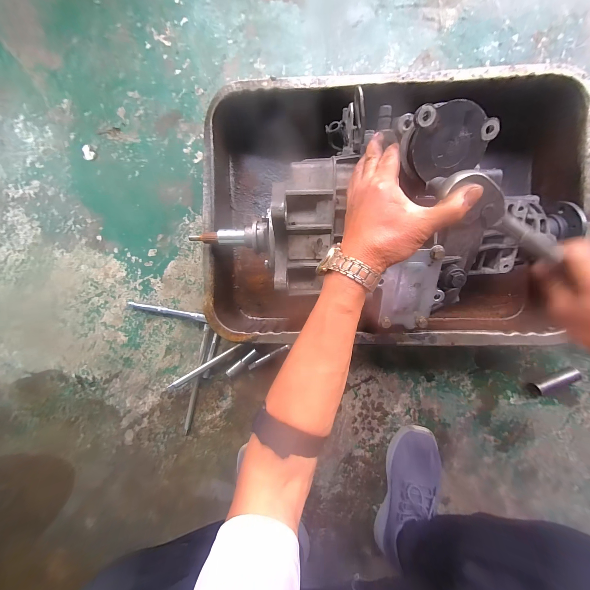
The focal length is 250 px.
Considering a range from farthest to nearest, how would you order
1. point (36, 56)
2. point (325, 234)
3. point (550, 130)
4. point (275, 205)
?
point (36, 56) > point (550, 130) > point (325, 234) > point (275, 205)

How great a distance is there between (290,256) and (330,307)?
134mm

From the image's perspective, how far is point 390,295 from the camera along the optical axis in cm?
35.4

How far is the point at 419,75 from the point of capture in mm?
396

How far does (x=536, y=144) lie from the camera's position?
1.462 feet

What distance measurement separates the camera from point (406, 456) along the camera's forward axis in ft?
1.577

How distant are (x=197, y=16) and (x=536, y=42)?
677 mm

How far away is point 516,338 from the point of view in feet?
1.313

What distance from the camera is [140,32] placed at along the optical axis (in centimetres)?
52.0

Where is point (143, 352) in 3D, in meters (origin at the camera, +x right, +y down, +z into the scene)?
(-0.336, 0.127, 0.552)

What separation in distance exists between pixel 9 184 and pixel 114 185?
0.255 m

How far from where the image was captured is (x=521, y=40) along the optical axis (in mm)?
486

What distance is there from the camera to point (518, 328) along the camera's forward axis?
511mm

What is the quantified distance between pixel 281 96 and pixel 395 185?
0.318 metres

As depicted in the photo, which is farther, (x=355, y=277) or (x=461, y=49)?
(x=461, y=49)

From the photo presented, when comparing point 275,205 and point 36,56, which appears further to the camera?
point 36,56

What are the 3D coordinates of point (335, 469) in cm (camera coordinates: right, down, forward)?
(8.5, 36.7, 52.3)

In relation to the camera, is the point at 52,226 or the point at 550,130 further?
the point at 52,226

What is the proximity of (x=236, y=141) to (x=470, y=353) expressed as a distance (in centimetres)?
62.8

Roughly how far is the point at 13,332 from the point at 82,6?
0.718 metres

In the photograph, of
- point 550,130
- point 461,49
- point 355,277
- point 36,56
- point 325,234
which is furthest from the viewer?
point 36,56

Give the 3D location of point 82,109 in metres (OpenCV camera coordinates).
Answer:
(-0.459, -0.401, 0.535)

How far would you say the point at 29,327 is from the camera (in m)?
0.559
